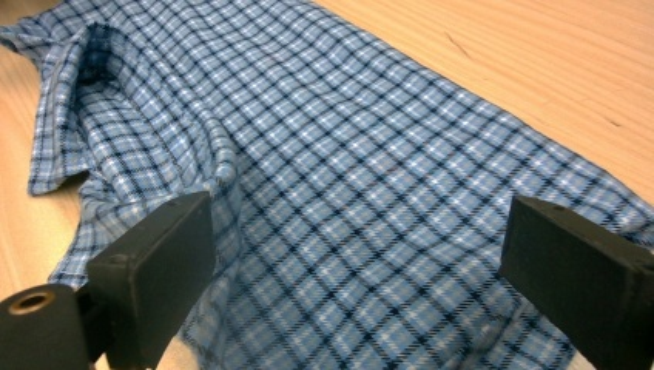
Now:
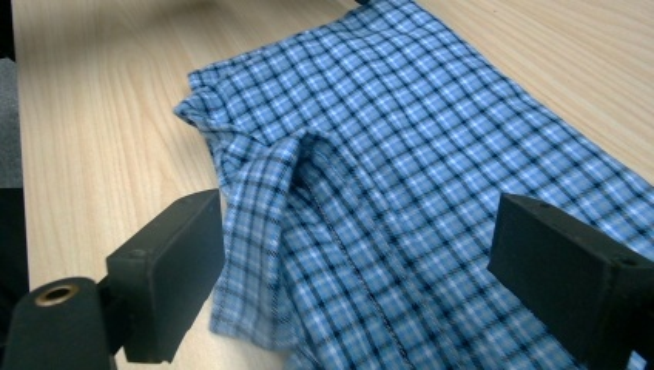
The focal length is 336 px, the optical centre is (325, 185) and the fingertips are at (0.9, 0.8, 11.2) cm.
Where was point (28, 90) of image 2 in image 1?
out of view
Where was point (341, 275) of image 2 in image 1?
[144, 138]
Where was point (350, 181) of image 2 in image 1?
[141, 59]
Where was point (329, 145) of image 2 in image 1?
[121, 34]
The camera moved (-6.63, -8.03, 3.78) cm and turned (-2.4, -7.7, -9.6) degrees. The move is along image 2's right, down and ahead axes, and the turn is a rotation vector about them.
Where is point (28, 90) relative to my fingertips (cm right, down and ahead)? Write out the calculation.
Match in image 1: out of view, so can't triangulate
Depth ~ 21.1 cm
Right of the camera ~ -18.9 cm
Down from the camera ~ -6.1 cm
Offset = (right, down, depth) - fingertips = (-18.9, -6.1, 21.1) - (0.9, 0.8, 11.2) = (-19.8, -6.9, 9.9) cm
Between the fingers? no
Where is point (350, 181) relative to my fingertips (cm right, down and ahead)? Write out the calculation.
Match in image 1: (141, 59)
Lens distortion: small
Without the rotation = (141, 59) rotated by (2.4, 7.7, 9.6) degrees = (216, 26)
Disparity in y = 26 - 181 = -155 px
Pixels from centre = 26 - 185 = -159 px
Depth = (focal length * move down - pixels from centre * move ahead) / disparity = (336 * (-8.03) - (-159) * 3.78) / (-155) = (-2698.08 - (-601.02)) / (-155) = -2097.06 / (-155) = 13.5 cm
Right of the camera = (x - centre x) * depth / focal length = (350 - 325) * 13.5 / 336 = 1.0 cm
Down from the camera = (y - centre y) * depth / focal length = (181 - 185) * 13.5 / 336 = -0.2 cm
Offset = (right, down, depth) - fingertips = (1.0, -0.2, 13.5) - (0.9, 0.8, 11.2) = (0.1, -1.0, 2.3) cm
Between the fingers? no
